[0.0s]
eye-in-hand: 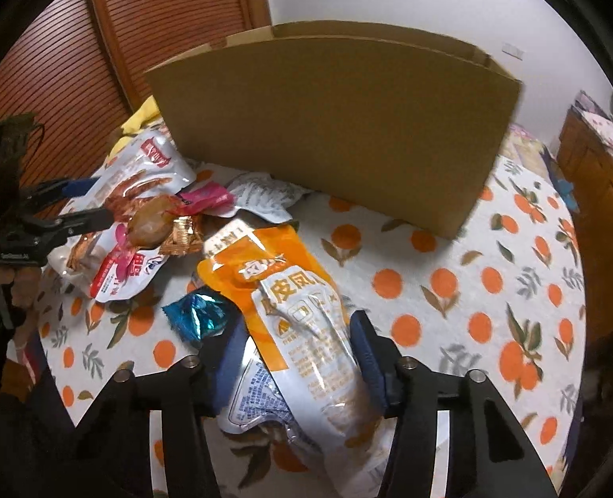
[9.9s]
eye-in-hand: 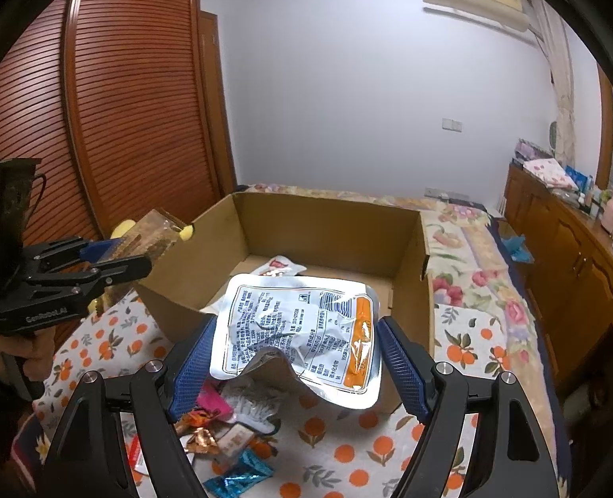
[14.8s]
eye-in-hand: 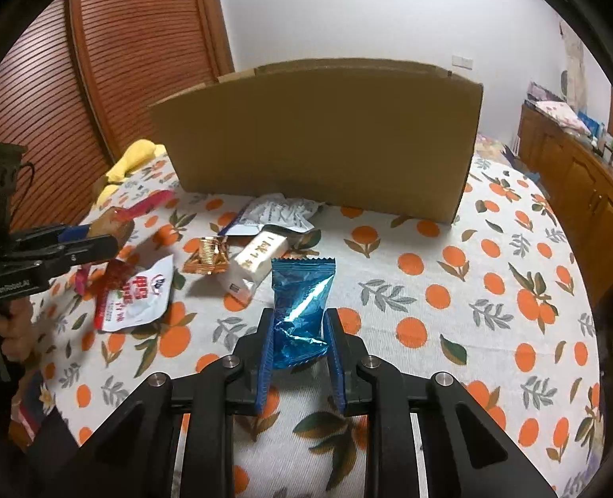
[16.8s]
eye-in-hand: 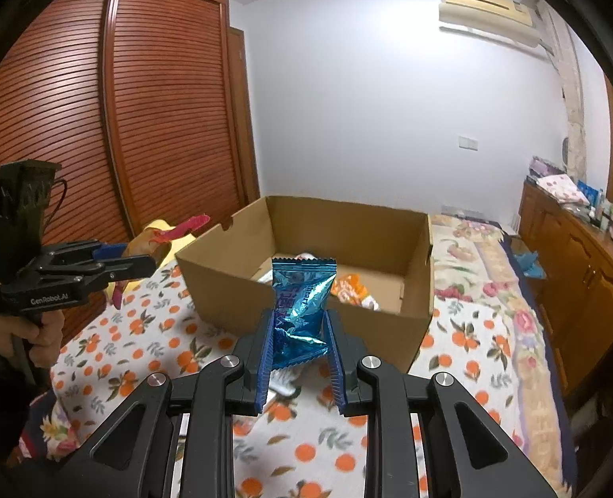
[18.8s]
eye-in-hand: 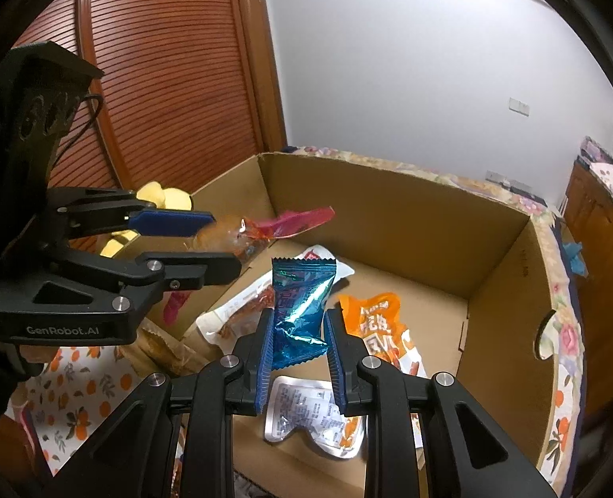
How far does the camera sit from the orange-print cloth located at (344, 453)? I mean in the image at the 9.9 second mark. 175 millimetres.
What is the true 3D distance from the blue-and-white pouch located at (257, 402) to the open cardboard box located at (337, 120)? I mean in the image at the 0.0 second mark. 158 millimetres.
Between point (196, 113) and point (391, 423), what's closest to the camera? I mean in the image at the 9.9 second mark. Point (391, 423).
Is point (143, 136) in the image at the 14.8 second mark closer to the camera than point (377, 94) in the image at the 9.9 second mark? Yes.
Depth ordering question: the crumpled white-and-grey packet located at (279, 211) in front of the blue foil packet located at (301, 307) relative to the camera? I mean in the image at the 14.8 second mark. No.
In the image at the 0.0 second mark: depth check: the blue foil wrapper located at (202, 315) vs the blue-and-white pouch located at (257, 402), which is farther The blue foil wrapper.
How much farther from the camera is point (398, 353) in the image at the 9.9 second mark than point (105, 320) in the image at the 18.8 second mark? 29 millimetres.
